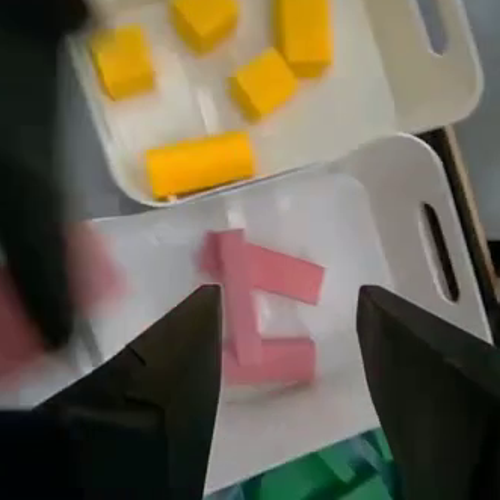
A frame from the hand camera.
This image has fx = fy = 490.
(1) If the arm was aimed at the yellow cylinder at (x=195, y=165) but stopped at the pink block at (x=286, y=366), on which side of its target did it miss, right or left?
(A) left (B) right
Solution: B
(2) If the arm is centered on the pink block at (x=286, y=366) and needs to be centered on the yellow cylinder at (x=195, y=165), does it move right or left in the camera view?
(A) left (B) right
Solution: A
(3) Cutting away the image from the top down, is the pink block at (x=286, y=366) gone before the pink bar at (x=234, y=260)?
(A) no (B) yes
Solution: A
